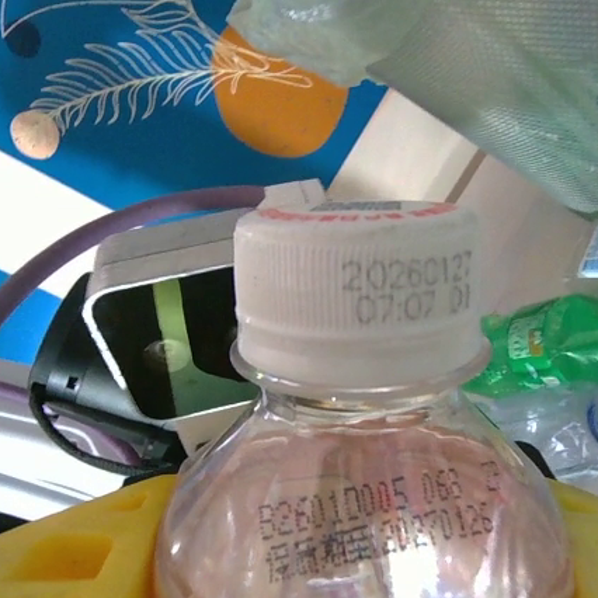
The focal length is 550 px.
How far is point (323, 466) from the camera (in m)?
0.067
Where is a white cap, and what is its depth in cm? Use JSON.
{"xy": [357, 291], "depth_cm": 6.7}
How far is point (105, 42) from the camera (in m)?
0.574
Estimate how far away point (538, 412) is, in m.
0.333
